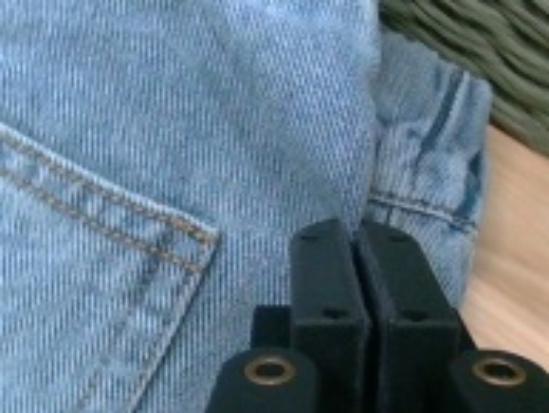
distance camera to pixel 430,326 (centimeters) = 7.7
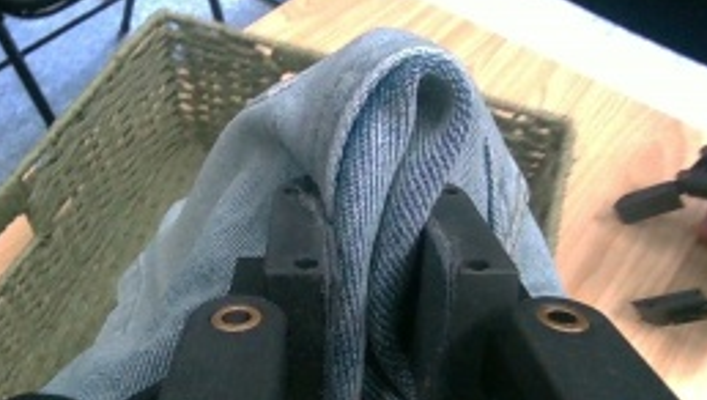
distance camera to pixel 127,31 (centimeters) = 148.2
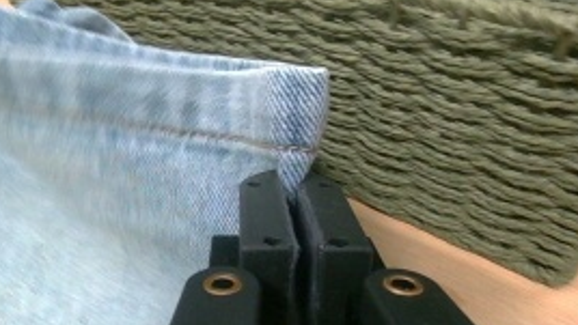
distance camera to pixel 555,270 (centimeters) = 19.7
